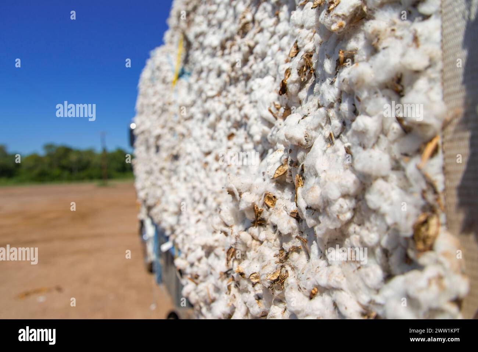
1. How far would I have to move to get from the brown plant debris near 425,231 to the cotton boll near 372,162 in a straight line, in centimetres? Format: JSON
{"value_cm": 8.7}
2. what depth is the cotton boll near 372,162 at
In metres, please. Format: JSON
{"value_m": 0.401}
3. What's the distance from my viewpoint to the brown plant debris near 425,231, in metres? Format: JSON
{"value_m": 0.360}
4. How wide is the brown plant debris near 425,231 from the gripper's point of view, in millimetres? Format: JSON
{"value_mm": 24}
